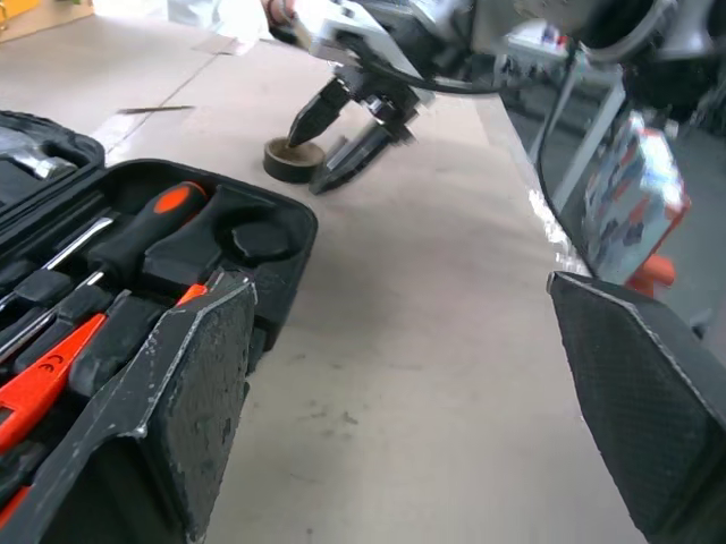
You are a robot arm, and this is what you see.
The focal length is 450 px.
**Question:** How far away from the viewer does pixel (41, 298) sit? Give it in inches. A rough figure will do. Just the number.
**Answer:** 8

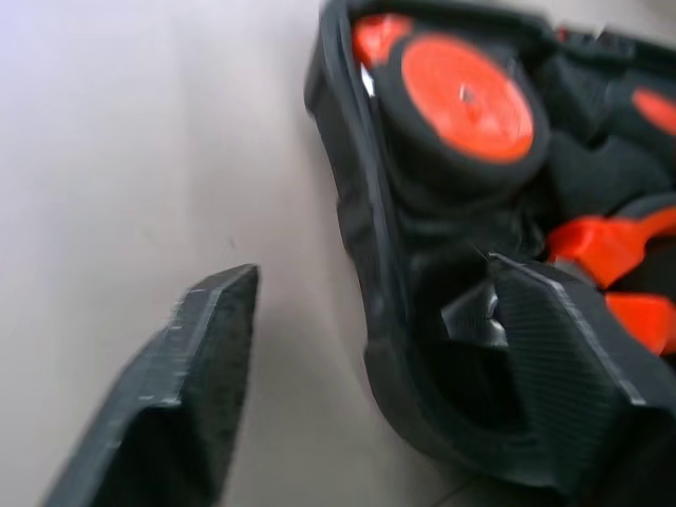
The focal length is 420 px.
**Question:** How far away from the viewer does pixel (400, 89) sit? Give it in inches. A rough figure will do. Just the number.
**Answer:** 5

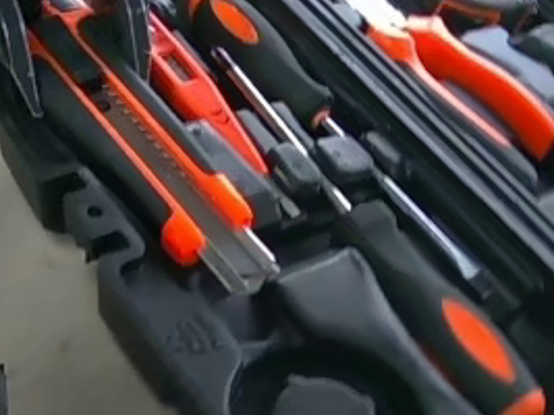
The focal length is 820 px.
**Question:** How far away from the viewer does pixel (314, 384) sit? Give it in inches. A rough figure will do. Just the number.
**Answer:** 9

